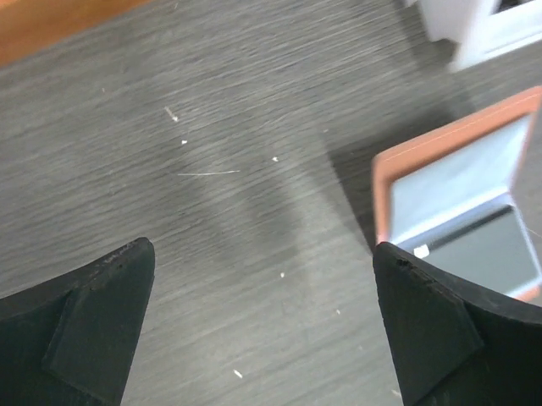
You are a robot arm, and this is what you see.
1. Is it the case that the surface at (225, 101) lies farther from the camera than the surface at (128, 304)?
Yes.
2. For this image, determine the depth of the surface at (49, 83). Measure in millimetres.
207 mm.
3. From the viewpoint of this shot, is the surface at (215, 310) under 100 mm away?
No.
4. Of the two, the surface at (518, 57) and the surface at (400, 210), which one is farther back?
The surface at (518, 57).
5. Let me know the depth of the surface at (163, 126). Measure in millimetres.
217 mm.
